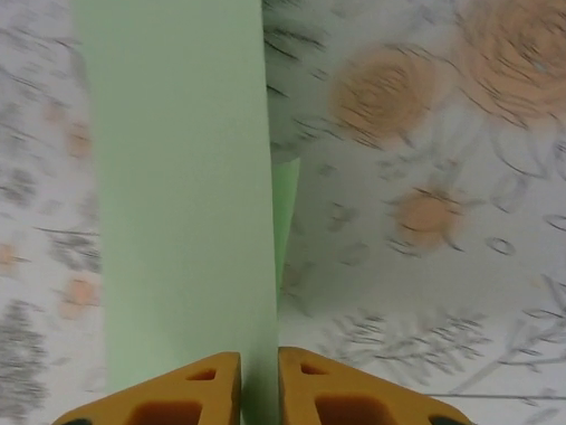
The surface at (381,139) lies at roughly 13.3 cm from the camera.
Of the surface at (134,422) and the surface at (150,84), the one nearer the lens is the surface at (134,422).
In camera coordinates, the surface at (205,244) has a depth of 15.5 cm.
